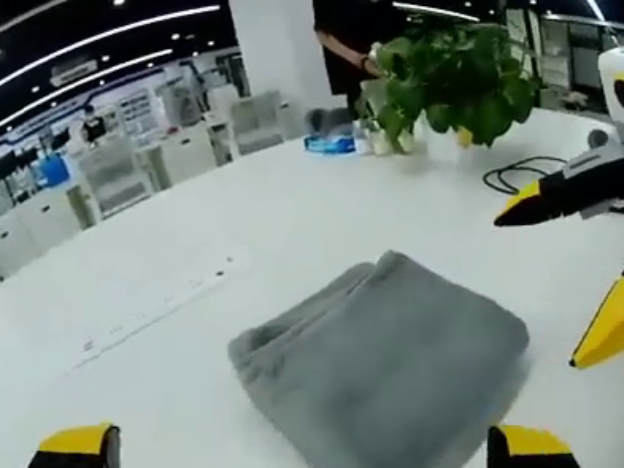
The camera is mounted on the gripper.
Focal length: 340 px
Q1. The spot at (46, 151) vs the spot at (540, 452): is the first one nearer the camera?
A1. Nope.

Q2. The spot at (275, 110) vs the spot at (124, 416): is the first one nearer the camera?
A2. Nope.

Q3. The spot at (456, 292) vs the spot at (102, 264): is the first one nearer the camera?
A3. Yep.

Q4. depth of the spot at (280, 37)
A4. 3.009m.

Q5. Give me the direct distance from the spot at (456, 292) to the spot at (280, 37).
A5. 3.475m.

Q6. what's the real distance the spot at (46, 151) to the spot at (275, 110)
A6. 4.673m.

